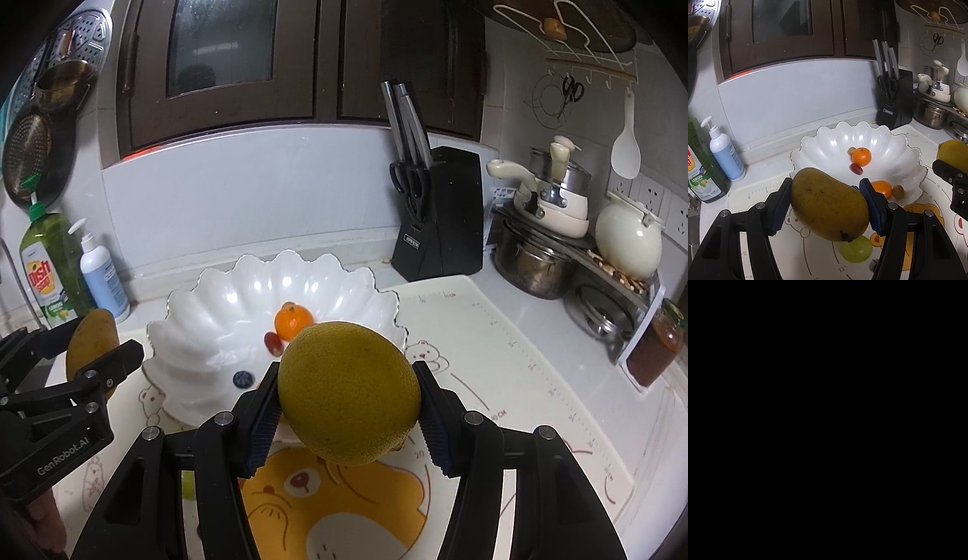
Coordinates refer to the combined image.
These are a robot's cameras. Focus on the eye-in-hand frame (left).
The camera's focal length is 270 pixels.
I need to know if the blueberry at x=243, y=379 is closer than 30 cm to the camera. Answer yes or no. Yes.
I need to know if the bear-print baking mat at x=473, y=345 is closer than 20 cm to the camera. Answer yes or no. No.
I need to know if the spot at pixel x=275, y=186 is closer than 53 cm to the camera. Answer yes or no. Yes.
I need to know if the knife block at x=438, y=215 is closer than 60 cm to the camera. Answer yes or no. Yes.
